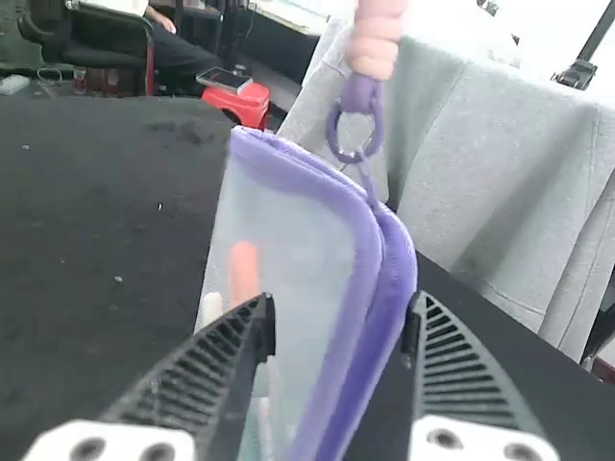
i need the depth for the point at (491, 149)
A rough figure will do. 56 centimetres
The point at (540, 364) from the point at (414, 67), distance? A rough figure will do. 41 centimetres
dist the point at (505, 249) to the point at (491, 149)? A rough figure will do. 13 centimetres
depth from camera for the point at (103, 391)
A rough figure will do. 30 centimetres
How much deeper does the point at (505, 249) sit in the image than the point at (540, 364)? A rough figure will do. 12 centimetres
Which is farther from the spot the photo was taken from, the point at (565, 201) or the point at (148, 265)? the point at (565, 201)
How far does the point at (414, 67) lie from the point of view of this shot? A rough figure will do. 61 centimetres
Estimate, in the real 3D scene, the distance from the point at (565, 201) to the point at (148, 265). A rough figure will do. 49 centimetres
